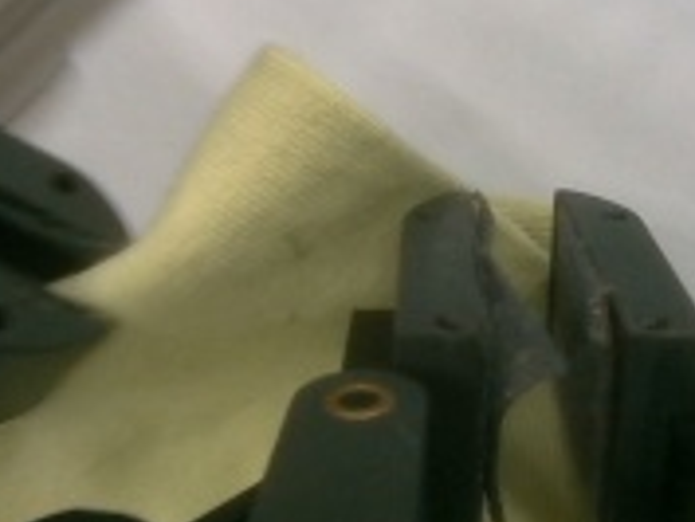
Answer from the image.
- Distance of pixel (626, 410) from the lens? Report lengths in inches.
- About 2.8 in
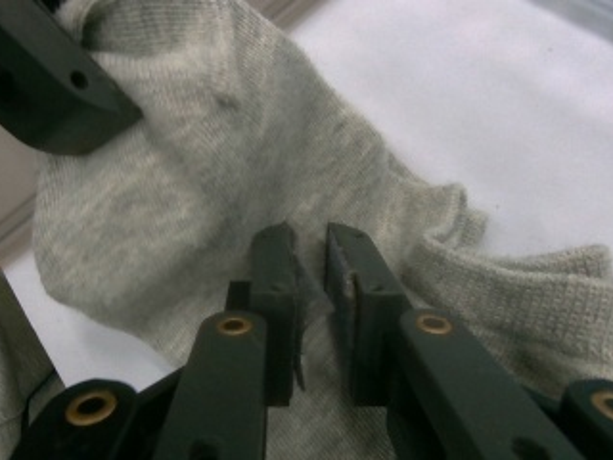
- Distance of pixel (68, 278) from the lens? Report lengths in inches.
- About 3.2 in
